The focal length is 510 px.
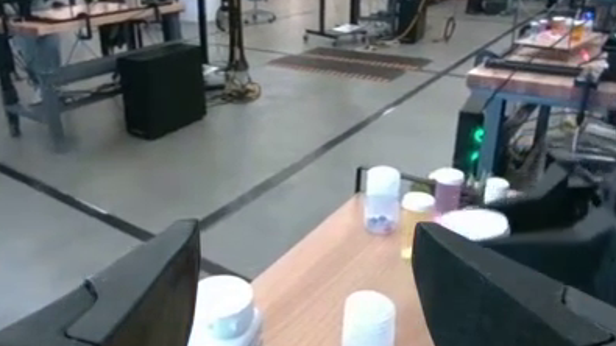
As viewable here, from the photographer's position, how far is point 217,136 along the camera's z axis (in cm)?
354.9

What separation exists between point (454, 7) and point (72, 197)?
553.0 cm

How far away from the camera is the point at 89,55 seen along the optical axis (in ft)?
12.022

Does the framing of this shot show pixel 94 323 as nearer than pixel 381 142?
Yes

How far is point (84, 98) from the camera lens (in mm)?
3838

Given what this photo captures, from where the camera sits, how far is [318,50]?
5815mm

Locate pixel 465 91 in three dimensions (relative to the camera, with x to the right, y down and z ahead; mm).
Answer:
(1382, -728, 4563)

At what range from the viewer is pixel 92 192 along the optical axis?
2729mm

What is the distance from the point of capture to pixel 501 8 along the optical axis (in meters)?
6.240

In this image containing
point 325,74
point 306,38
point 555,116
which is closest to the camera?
point 555,116

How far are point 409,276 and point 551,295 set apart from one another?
0.393 metres

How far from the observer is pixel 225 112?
4.000m

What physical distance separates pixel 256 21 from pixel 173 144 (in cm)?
324.6

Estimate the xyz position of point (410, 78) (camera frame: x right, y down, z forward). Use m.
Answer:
(0.976, -0.910, 4.917)

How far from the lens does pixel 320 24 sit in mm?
6111

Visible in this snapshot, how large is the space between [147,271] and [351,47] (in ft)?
19.880

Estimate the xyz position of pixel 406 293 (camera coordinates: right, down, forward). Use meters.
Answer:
(0.082, 0.102, 0.436)

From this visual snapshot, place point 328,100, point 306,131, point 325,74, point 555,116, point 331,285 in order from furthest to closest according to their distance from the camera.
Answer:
point 325,74, point 328,100, point 306,131, point 555,116, point 331,285

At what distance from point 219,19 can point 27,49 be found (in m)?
2.139

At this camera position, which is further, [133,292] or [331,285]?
[331,285]

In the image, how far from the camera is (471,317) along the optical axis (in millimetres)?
85

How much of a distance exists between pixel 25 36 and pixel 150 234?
63.46 inches

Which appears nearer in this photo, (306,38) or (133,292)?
(133,292)
